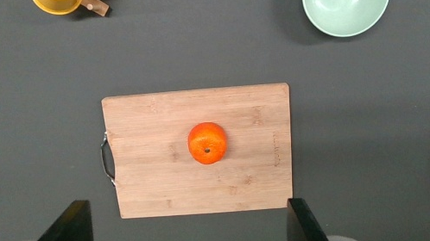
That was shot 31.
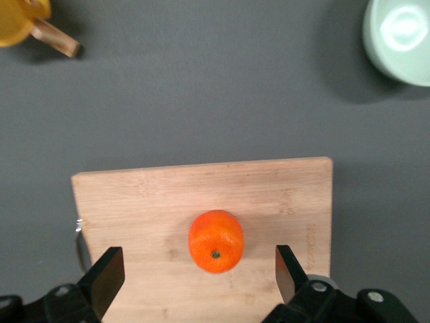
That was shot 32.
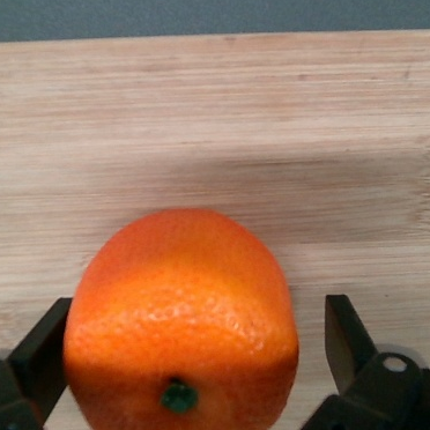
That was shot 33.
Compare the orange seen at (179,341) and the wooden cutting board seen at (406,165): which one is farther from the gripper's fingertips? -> wooden cutting board
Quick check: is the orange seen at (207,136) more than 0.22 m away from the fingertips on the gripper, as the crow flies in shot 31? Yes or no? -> Yes
